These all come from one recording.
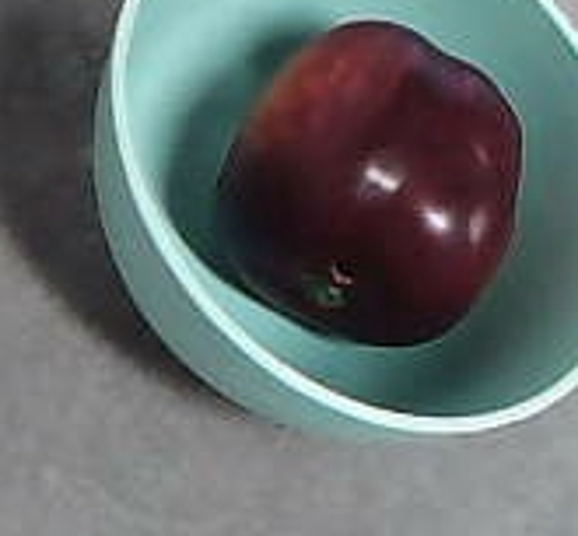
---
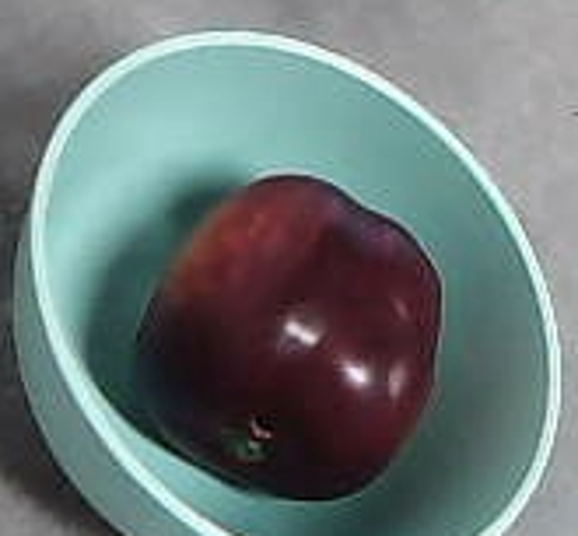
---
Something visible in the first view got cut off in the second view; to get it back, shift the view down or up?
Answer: down
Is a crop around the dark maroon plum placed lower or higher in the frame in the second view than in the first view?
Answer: lower
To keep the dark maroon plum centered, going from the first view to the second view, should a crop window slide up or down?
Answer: down
